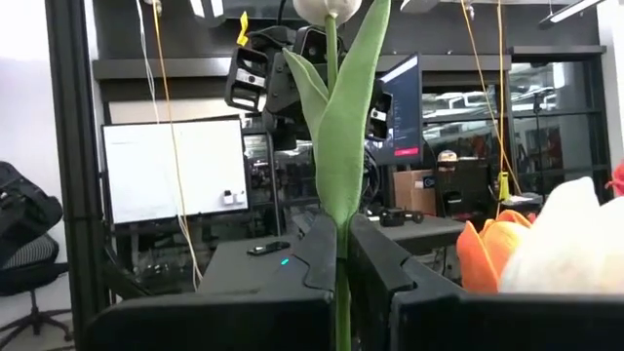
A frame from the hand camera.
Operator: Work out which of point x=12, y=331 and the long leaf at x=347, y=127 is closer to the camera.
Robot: The long leaf at x=347, y=127
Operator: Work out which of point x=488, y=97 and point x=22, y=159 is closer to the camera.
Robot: Point x=22, y=159
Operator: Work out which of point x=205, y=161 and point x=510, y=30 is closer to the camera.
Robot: Point x=205, y=161
